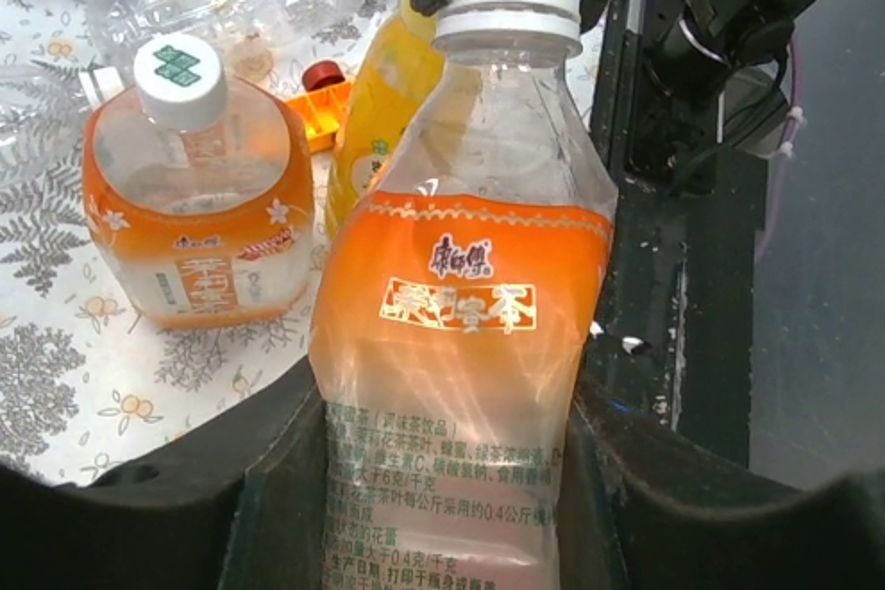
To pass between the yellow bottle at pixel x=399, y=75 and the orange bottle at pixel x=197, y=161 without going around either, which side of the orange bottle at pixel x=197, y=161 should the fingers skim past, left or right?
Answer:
right
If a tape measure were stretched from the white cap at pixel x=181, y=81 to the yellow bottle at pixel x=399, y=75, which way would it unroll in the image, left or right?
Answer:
right
